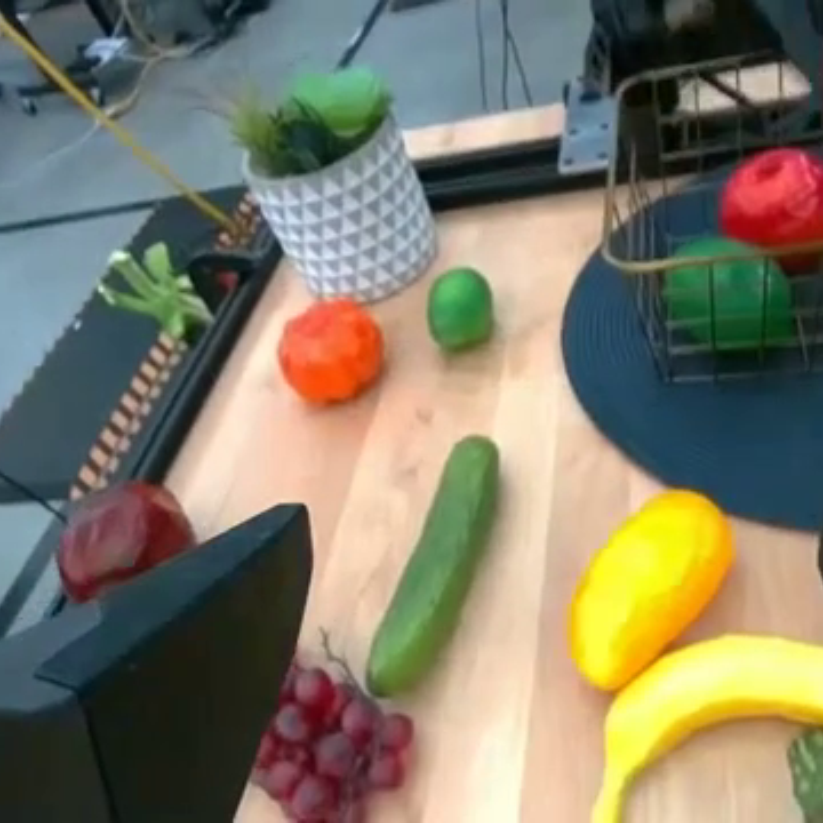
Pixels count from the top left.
> If the yellow banana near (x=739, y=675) shifted slightly left in the frame, would the horizontal distance between the yellow banana and the cucumber shrink?
Yes.
> Once the photo is flipped top to bottom, which side of the frame holds the yellow banana, right or left?
Right.
